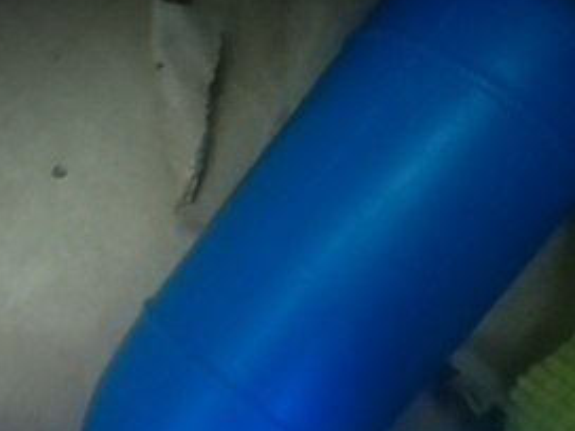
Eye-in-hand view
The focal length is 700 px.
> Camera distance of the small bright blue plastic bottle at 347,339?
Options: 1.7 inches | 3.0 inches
3.0 inches
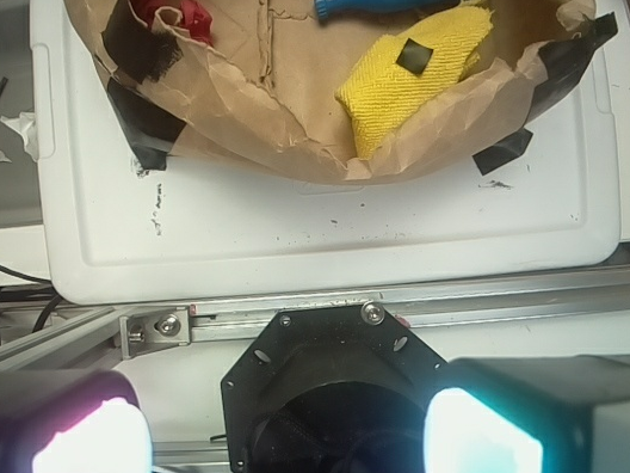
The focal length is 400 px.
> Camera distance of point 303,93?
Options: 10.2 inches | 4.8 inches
10.2 inches
